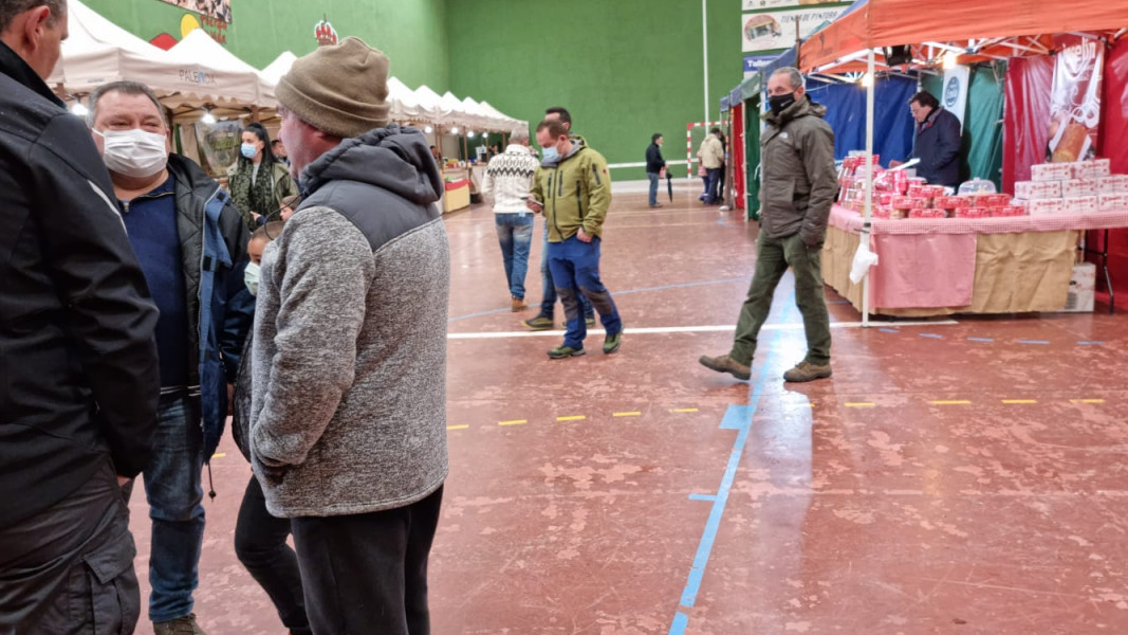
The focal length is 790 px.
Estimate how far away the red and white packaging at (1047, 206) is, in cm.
605.9
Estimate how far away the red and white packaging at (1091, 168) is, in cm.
602.7
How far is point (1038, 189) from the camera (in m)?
6.090
